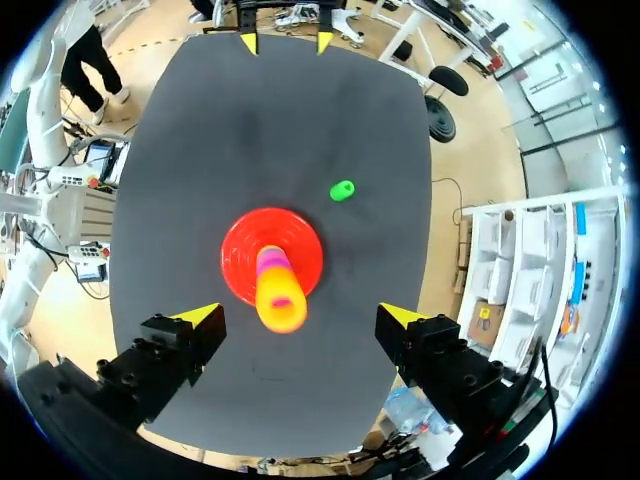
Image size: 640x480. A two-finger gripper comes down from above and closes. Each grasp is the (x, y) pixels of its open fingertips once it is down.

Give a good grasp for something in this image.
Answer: [[332, 180], [347, 203]]

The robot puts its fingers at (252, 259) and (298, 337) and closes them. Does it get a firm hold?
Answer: Yes

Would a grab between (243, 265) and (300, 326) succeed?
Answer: Yes

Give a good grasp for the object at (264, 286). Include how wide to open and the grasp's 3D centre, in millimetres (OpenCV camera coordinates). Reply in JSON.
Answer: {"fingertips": [[233, 303], [323, 279]], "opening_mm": 85, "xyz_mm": [-26, 52, 181]}

